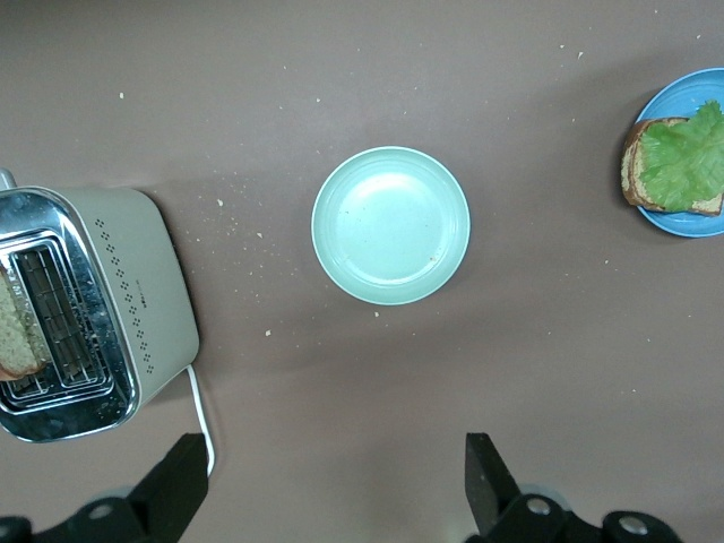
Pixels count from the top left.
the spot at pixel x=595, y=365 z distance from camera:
60 cm
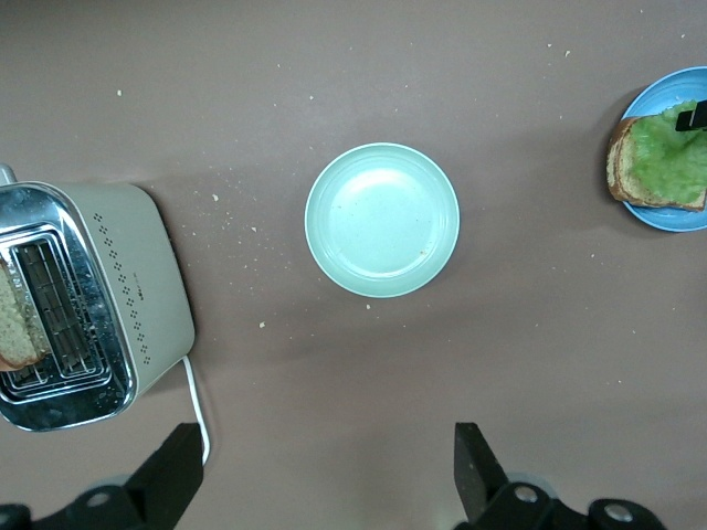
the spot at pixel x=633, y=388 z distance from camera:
61 cm
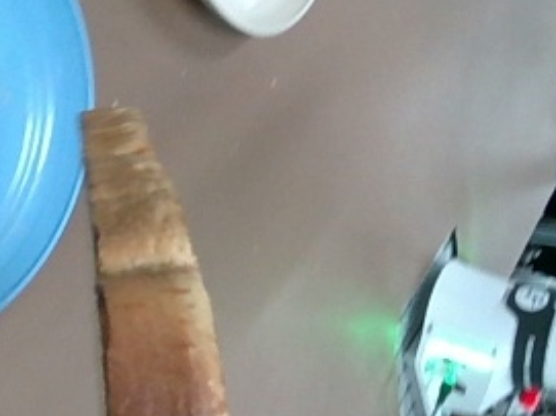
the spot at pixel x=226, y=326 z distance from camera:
60 cm
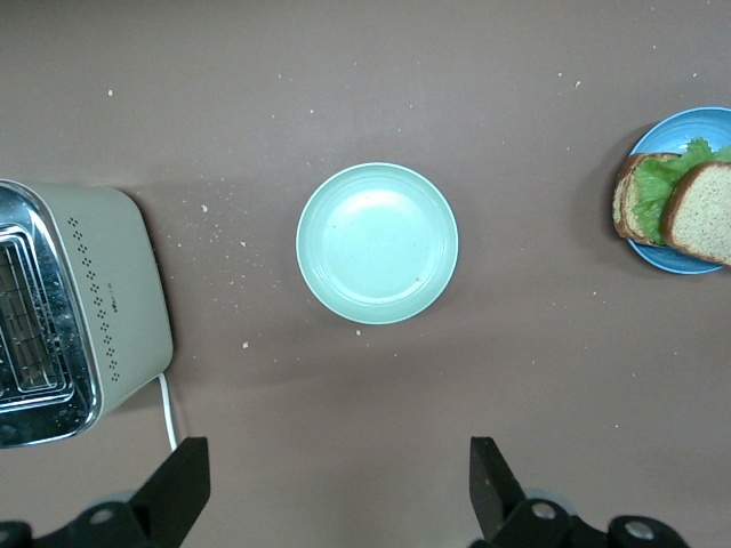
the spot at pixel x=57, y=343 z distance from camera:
40 cm
